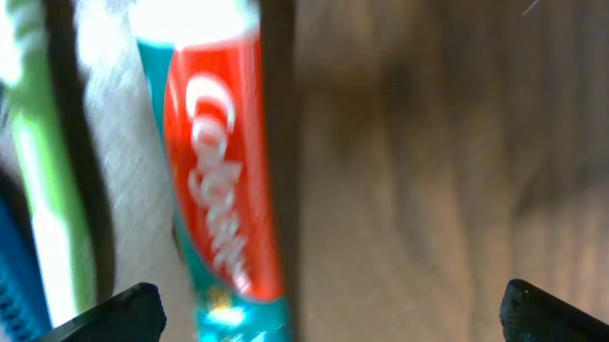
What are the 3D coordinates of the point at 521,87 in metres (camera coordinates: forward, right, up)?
(0.089, 0.056, 0.022)

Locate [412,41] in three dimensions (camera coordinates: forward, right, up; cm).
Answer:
(8.1, 2.5, 3.0)

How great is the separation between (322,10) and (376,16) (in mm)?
12

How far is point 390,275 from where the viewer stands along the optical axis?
0.120m

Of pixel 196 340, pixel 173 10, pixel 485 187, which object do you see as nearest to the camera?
pixel 173 10

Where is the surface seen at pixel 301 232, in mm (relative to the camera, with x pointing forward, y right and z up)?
(106, -1, -18)

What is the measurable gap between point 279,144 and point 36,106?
0.164 feet

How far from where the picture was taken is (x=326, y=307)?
125mm

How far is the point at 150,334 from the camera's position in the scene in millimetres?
92

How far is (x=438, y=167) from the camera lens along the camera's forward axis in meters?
0.099

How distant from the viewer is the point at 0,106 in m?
0.069

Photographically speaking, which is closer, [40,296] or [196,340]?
[40,296]

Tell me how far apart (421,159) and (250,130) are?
0.160ft

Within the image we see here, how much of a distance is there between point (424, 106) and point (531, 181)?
0.152 ft

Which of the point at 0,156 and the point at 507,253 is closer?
the point at 0,156

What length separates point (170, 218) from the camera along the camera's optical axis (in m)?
0.100

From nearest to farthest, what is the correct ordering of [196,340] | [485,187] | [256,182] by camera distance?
1. [256,182]
2. [485,187]
3. [196,340]

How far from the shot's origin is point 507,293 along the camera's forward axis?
0.297 feet

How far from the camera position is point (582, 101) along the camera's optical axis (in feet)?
0.305

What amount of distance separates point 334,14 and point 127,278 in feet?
0.310

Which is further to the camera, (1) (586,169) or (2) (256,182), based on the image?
(1) (586,169)

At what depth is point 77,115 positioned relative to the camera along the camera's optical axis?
0.082 m
